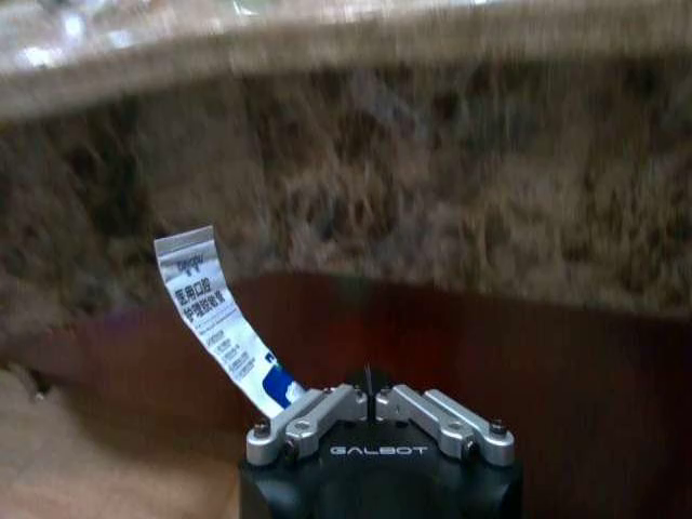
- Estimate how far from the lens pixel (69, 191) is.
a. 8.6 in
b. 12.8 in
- b.
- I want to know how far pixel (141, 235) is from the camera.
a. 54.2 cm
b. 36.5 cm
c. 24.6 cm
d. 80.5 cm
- b.
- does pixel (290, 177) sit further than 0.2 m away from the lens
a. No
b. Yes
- b.
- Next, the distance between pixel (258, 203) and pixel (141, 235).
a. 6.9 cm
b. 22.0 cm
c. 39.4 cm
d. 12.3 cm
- d.
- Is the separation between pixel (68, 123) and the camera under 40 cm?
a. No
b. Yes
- b.
